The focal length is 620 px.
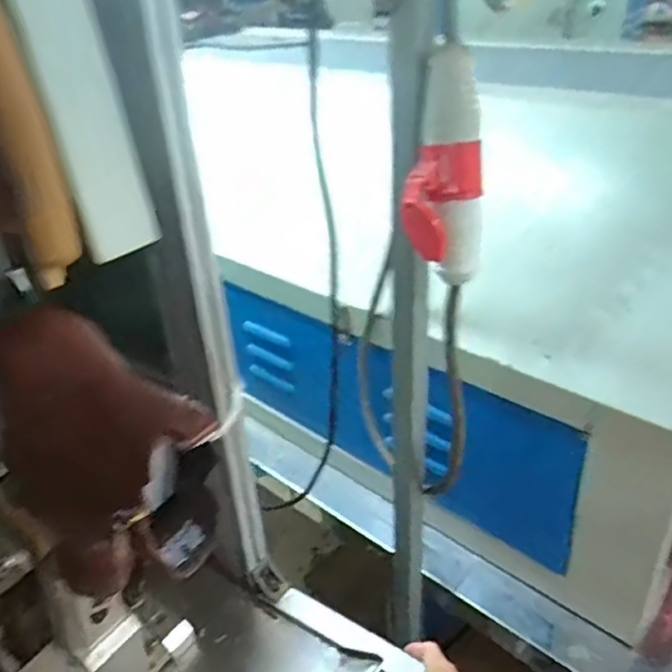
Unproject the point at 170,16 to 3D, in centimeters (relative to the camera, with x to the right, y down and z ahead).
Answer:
(-12.1, -23.4, 45.7)

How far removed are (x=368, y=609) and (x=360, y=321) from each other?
1253mm

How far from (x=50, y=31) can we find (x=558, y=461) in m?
0.676

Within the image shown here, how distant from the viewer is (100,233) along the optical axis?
396 mm

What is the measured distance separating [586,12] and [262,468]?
208.4 cm

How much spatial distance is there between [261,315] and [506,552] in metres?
0.542

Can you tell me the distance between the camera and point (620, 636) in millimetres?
804

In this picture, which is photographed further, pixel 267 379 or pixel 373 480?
pixel 267 379

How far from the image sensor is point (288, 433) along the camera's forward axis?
113.3 cm

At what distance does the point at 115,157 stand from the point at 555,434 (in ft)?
1.895

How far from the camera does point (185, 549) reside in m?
0.347

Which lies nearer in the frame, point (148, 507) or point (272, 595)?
point (148, 507)

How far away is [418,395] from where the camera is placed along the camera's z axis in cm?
70.8

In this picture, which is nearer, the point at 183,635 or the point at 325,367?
the point at 183,635

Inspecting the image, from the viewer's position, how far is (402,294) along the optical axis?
2.091 feet

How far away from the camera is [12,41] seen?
310 mm

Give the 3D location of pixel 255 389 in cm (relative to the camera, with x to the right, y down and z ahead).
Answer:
(-14.9, 9.8, 115.7)

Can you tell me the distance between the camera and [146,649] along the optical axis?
25.75 inches

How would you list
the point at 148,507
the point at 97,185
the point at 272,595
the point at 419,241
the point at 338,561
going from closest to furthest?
the point at 148,507, the point at 97,185, the point at 419,241, the point at 272,595, the point at 338,561

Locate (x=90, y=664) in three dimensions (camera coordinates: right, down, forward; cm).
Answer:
(-22.0, 29.5, 56.2)

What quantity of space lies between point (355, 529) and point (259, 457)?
0.231m

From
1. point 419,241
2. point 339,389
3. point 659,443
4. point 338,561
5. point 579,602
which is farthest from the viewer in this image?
point 338,561

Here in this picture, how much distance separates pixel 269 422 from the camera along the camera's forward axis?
3.736ft
